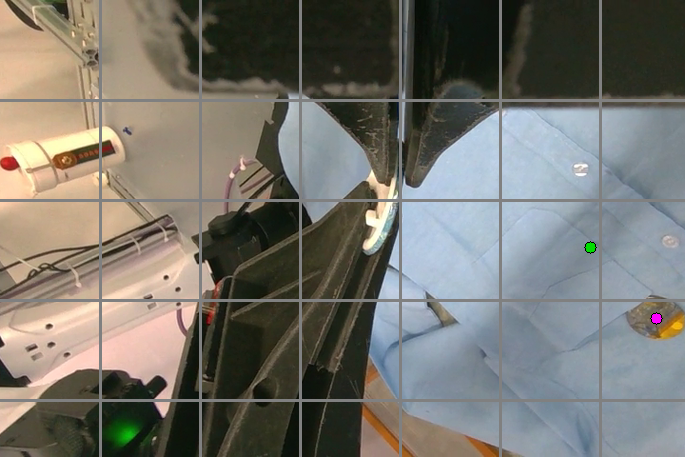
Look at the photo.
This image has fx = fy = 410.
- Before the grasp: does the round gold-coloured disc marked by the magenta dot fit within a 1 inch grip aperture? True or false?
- False
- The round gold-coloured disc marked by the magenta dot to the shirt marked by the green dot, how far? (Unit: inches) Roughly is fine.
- Around 3 inches
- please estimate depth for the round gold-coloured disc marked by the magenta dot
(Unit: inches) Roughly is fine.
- Around 14 inches
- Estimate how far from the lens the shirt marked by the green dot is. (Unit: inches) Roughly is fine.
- Around 14 inches
